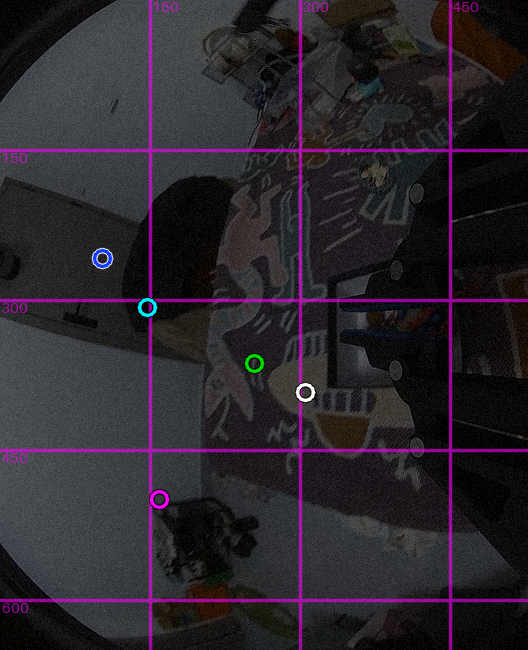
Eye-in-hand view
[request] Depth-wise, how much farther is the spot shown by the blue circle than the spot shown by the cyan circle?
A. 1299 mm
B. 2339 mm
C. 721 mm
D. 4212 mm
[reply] C
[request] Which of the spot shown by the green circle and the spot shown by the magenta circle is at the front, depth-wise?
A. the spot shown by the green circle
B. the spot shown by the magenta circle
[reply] A
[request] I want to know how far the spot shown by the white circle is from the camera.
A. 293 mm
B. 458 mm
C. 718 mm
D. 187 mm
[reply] A
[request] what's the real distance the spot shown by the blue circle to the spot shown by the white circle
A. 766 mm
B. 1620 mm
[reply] B
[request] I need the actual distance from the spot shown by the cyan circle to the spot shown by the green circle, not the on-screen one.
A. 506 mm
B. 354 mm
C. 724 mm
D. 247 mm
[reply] B
